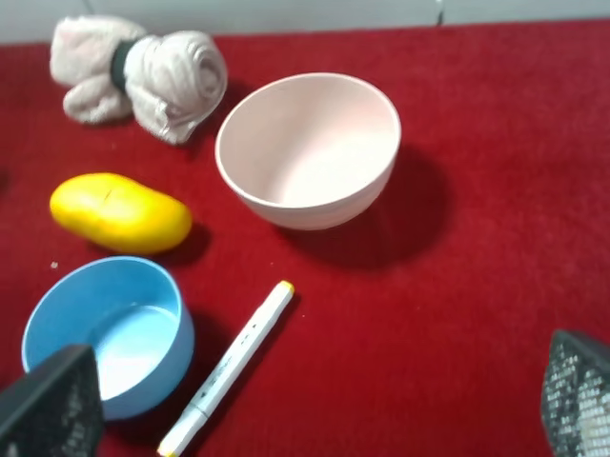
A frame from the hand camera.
**Question:** how much deeper in the frame is the spot at (478,91) than the spot at (507,204)
(in inches)
**Answer:** 3.2 inches

**Question:** Is the spot at (76,149) or the spot at (403,302) the nearer one?
**Answer:** the spot at (403,302)

**Question:** Depth estimate for the spot at (66,338), please. (in inches)
**Answer:** 17.2 inches

**Question:** For this image, is the spot at (122,325) less than 30 inches away from the camera? (yes/no)
**Answer:** yes

**Question:** Along the viewing direction, how far away is the spot at (459,194) in inches?
**Answer:** 19.6 inches

**Question:** What is the direct line distance between the spot at (403,302) and the spot at (66,338) in inches?
**Answer:** 10.0 inches

**Question:** Could you tell me how far apart the spot at (76,149) and the spot at (478,91) really are in inches?
**Answer:** 15.9 inches

